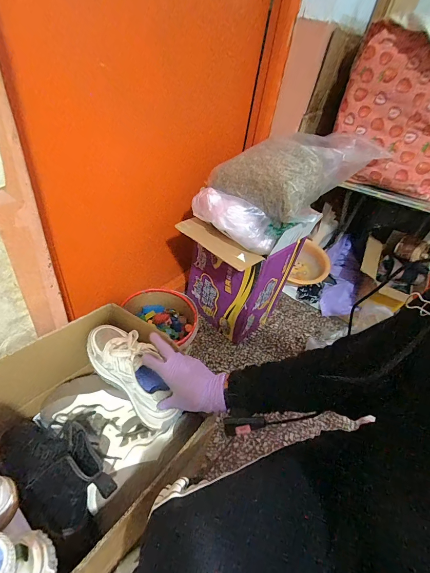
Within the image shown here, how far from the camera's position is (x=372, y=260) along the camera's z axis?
3.991 ft

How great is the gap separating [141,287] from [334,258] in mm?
854

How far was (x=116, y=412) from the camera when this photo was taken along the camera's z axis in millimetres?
626

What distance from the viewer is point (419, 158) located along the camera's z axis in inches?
31.78

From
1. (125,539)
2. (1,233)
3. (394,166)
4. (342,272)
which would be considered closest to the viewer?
(1,233)

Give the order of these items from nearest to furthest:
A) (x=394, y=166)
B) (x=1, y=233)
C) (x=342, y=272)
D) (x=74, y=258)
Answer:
(x=1, y=233), (x=394, y=166), (x=74, y=258), (x=342, y=272)

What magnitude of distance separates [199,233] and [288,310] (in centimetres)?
59.0

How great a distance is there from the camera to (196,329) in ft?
2.631

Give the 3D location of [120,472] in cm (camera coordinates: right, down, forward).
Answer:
(-16.7, 33.0, 52.4)

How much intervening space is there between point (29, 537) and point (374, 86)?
1165 millimetres

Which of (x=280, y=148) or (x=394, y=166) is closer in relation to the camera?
(x=280, y=148)

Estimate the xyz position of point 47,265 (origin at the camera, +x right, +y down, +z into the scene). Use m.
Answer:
(-0.320, -0.041, 0.564)

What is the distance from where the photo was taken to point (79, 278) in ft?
3.784

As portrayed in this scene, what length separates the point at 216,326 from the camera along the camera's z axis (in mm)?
1094

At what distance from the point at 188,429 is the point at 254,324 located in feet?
1.636

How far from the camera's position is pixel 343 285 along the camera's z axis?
1.236 metres

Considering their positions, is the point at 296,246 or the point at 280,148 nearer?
the point at 280,148

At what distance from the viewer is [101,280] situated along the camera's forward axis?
1172 mm

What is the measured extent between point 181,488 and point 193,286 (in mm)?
784

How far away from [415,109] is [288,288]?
729mm

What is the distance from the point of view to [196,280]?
105.6cm

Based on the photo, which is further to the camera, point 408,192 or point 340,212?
point 340,212

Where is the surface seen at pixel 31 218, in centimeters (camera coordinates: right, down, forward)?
(-30.7, -11.4, 49.4)
